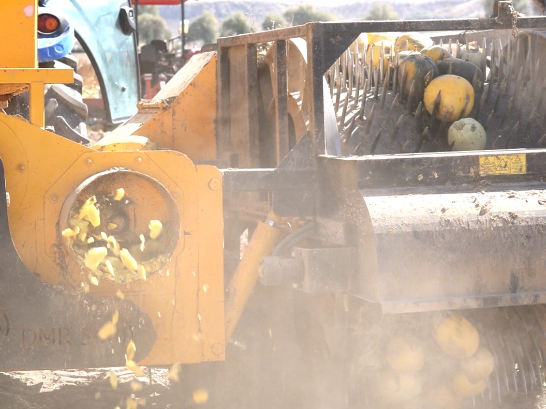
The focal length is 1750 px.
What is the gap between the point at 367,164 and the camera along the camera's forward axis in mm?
6409

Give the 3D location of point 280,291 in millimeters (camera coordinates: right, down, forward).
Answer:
(38, 428, 8562)

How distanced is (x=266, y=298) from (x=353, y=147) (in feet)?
3.00

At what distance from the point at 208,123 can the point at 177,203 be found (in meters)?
3.22

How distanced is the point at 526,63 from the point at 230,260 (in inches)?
78.1

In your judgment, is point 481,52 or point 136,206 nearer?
point 136,206

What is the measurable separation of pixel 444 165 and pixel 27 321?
5.43 feet

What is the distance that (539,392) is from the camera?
24.7ft

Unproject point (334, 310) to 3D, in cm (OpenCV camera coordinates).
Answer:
(25, 43, 706)

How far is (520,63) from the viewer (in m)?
9.03

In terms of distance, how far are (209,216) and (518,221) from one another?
1.14 meters

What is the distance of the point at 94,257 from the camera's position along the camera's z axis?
614 centimetres

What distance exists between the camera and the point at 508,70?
9.12 m

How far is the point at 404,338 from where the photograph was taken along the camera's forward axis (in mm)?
6940

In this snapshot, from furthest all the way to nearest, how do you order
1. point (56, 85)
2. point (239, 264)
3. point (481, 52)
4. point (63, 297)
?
point (56, 85) → point (481, 52) → point (239, 264) → point (63, 297)

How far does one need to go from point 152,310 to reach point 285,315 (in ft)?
7.01

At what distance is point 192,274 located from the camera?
6.47 metres

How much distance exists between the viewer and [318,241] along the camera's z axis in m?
7.07

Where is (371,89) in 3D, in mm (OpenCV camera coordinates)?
(533, -625, 9483)

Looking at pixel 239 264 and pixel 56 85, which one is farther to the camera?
pixel 56 85

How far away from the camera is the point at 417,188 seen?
21.3 feet

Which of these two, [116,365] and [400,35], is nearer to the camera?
[116,365]

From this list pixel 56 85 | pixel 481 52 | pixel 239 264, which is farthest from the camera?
pixel 56 85
